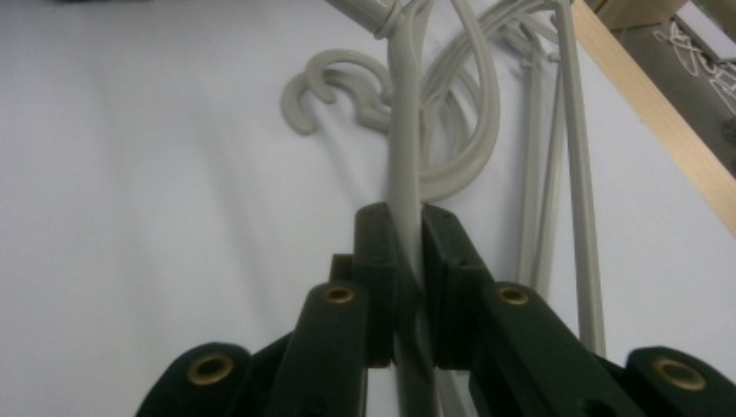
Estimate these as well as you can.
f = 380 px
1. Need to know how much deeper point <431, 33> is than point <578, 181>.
4.5 cm
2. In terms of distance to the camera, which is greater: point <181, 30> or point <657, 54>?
point <657, 54>
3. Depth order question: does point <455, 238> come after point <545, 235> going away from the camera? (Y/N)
N
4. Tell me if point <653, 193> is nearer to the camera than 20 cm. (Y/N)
N
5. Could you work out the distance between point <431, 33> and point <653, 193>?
22.9 cm
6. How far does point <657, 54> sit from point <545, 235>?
184.6 cm
